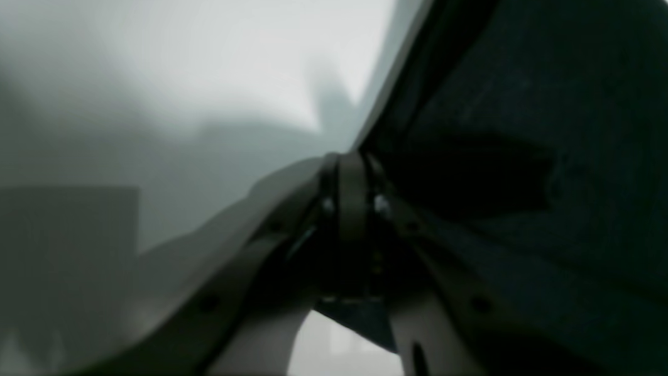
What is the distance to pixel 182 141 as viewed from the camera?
4.47 inches

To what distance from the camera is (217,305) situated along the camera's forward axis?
0.215 ft

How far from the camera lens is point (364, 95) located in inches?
4.65

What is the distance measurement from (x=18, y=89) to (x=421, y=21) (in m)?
0.132

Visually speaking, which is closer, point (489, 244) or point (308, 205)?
point (308, 205)

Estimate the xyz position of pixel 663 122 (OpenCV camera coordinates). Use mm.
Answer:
(143, -29, 140)

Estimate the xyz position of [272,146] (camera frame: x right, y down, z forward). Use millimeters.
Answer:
(-21, -14, 117)

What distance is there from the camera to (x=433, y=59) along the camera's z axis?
0.115m

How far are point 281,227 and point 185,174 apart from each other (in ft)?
0.163

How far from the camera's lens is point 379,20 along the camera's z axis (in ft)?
0.377

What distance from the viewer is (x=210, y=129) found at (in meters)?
0.114

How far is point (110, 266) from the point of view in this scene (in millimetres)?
117

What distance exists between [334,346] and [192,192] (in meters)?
0.078

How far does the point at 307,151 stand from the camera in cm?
11.8

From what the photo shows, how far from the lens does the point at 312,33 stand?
0.371 feet

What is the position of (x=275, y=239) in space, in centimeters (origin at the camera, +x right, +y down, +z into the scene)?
(-1.3, 1.2, 8.0)

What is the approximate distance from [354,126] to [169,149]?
0.062 metres

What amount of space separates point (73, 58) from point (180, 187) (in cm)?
5.1

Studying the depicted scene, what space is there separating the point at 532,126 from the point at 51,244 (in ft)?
0.564
